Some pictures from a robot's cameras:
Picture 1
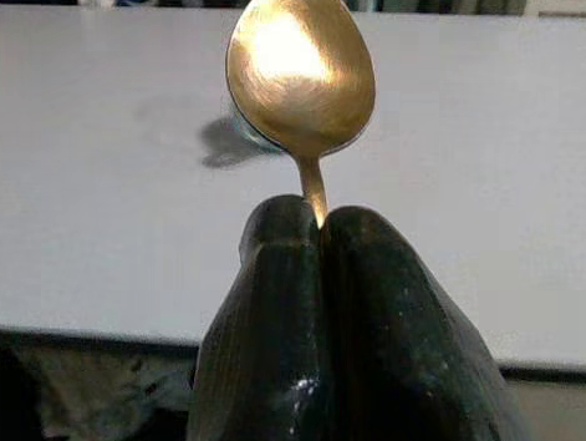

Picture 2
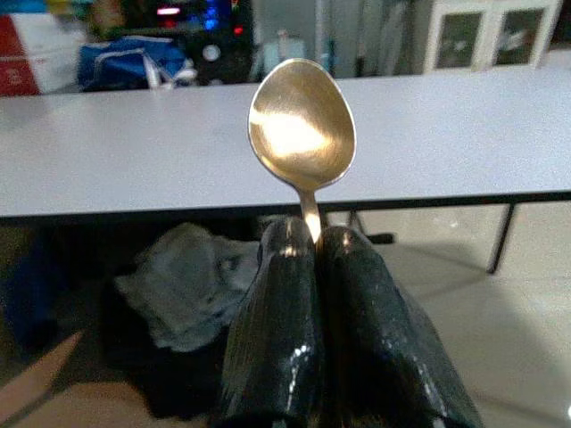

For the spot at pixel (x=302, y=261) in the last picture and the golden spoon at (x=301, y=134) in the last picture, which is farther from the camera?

The golden spoon at (x=301, y=134) in the last picture

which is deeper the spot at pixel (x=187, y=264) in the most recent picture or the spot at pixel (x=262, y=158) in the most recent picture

The spot at pixel (x=187, y=264) in the most recent picture

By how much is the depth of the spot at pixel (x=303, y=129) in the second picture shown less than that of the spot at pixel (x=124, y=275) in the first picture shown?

15.0 cm

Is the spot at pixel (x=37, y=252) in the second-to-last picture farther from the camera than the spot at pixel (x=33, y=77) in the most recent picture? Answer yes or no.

No

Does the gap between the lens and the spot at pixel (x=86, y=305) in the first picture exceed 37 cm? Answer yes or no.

No

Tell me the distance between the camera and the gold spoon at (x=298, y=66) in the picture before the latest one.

12.4 cm

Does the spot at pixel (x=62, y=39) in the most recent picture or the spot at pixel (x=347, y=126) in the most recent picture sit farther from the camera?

The spot at pixel (x=62, y=39) in the most recent picture

